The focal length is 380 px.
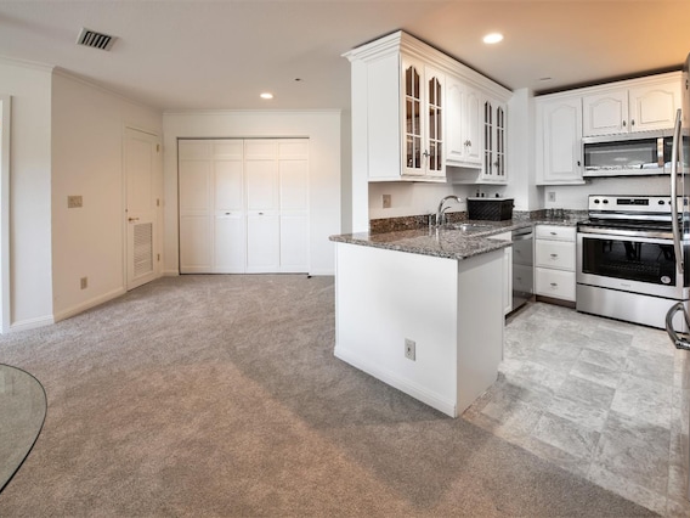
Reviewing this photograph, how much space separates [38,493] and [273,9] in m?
2.81

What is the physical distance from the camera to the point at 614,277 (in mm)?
3529

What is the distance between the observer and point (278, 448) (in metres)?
1.81

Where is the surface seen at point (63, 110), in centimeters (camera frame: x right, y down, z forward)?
(-274, -145, 381)

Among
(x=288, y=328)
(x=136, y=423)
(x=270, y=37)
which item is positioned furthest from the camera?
(x=288, y=328)

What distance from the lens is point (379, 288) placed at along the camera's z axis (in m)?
2.42

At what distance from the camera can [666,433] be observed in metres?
1.84

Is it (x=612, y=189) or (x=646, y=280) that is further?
(x=612, y=189)

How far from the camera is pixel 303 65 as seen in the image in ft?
11.6

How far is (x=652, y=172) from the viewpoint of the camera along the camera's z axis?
353 cm

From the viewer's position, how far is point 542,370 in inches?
100

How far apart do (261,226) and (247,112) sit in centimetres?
166

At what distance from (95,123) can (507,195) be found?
4686 millimetres

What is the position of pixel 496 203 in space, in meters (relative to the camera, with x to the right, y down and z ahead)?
(1.63, -0.59, 4.06)

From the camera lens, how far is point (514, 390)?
2290mm

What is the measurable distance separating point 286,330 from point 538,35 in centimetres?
313

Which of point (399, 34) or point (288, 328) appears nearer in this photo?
point (399, 34)

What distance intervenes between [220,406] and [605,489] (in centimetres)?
188

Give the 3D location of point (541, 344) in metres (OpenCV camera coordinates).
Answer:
(1.56, 0.68, 2.99)

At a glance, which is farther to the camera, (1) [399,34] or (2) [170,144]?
(2) [170,144]

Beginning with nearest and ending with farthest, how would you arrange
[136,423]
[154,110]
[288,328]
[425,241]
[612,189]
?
[136,423], [425,241], [288,328], [612,189], [154,110]

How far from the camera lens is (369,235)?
2.85 m

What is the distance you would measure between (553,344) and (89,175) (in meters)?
4.83
